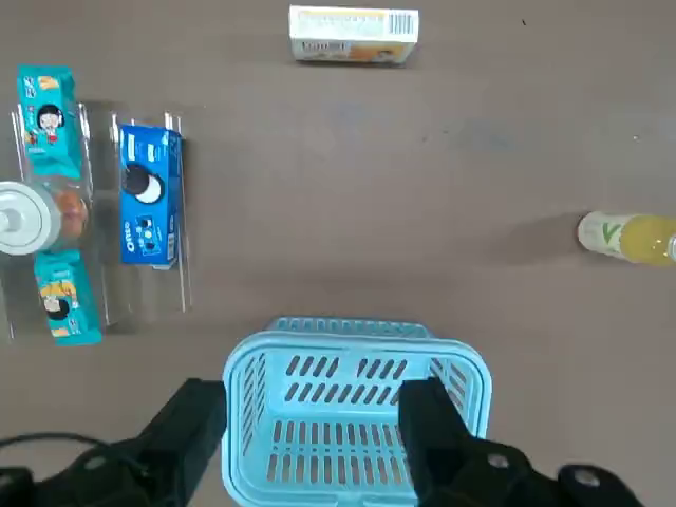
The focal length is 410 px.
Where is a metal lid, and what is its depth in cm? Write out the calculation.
Pixel: (24, 219)
Endpoints: (31, 184), (31, 254)
Size in pixels = 254 − 184 = 70 px
Real size ≈ 7.5 cm
Distance from the camera = focal length × real size / size in pixels = 410 × 7.5 / 70 = 43.9 cm
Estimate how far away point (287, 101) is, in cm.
59.1
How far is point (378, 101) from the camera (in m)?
0.597
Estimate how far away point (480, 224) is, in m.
0.638
